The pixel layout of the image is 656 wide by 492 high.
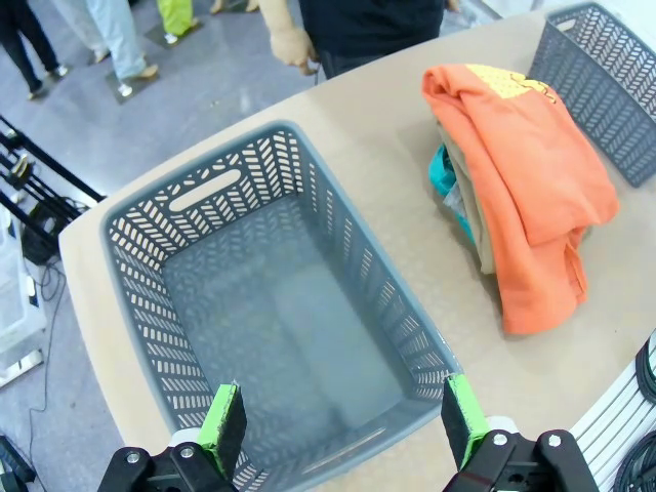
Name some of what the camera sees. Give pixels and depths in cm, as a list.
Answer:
- grey plastic lattice basket (154,220): 36.4 cm
- tan garment (469,203): 38.7 cm
- teal garment (444,177): 41.5 cm

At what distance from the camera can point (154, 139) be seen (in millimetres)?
1594

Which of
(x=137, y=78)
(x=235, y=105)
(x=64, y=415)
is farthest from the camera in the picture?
(x=137, y=78)

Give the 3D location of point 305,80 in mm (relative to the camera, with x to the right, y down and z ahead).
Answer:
(-98, -795, 1673)

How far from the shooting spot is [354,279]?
41.1 centimetres

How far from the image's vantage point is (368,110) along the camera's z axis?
1.645ft

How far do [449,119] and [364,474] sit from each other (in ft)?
1.257

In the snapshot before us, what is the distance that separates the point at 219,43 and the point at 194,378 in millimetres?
2023

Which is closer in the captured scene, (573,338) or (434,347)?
(434,347)

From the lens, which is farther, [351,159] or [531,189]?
[351,159]

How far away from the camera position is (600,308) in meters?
0.381

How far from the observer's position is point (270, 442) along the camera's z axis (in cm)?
35.3

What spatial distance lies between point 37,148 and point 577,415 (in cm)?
148.5

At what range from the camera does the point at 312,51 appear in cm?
69.0

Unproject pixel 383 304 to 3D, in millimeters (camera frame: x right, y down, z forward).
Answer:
(55, 57, 351)

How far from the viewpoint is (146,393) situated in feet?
1.233

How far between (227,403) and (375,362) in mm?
286

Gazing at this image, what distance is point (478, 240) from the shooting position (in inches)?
15.47
